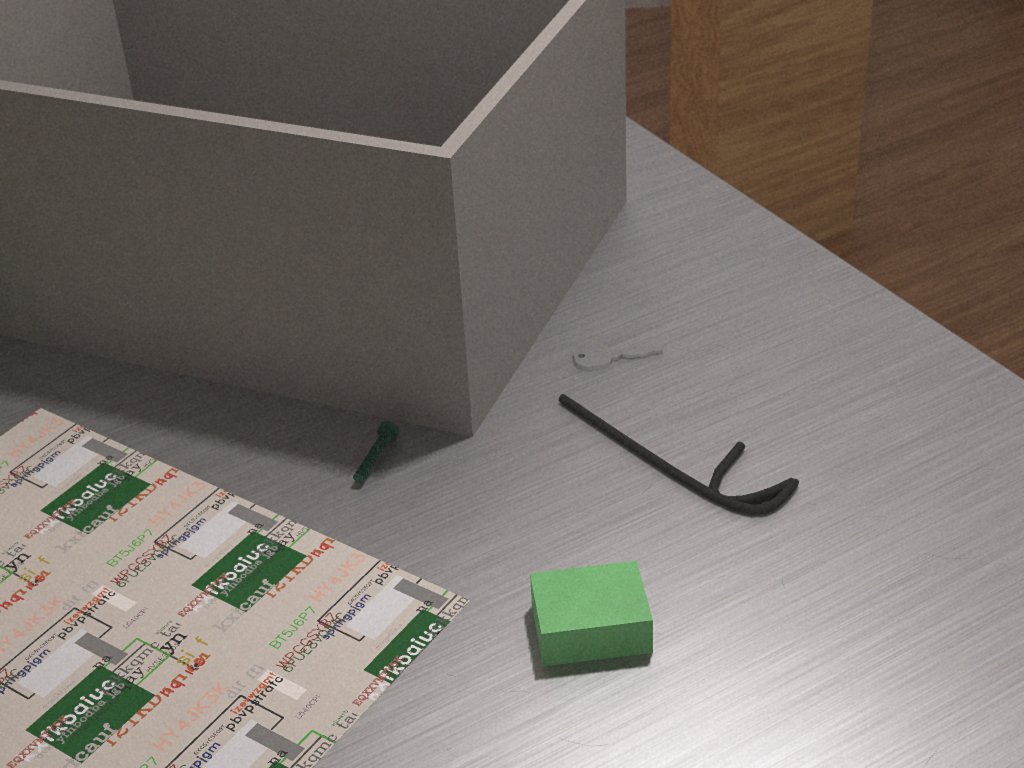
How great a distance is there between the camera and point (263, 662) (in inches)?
28.80

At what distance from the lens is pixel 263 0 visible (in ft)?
3.45

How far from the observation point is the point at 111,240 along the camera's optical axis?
875mm

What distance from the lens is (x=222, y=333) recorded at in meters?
0.89

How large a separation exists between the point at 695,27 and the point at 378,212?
1634mm

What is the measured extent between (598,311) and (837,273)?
150mm

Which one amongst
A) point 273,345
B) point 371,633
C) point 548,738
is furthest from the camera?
point 273,345

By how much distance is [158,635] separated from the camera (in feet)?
2.46

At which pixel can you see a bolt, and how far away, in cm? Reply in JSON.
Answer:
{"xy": [384, 437], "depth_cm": 84.8}

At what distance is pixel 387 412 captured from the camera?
2.859 ft

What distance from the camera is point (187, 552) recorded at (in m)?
0.79

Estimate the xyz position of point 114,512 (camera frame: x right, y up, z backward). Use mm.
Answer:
(-206, -66, -821)

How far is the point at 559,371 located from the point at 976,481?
0.24m

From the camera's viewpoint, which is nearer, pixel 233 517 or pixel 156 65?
pixel 233 517

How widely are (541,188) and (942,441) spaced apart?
25.7 cm

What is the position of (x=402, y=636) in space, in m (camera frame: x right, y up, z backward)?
(-0.051, -0.118, -0.740)

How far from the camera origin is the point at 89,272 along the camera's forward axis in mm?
897

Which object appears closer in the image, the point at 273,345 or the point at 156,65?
the point at 273,345
